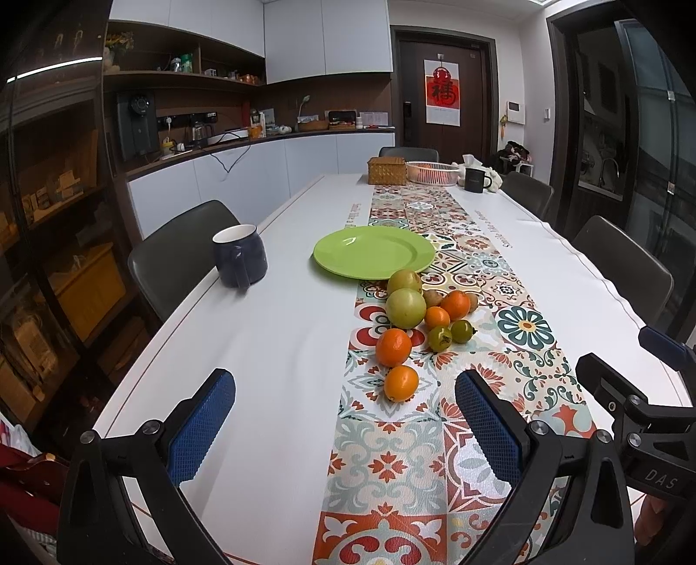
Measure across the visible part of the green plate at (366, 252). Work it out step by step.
Actual span ≈ 21.9 cm
Opposite edges: (313, 253), (434, 253)
Span in the image = 434 − 313 = 121 px
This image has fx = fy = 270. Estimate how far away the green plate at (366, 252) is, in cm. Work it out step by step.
Depth = focal length × actual span / span in the image = 270 × 21.9 / 121 = 48.9 cm
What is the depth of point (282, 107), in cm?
197.2
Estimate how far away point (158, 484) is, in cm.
4.1
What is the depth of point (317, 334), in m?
0.34
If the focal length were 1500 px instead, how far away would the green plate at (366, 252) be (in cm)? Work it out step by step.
Depth = focal length × actual span / span in the image = 1500 × 21.9 / 121 = 271.5 cm
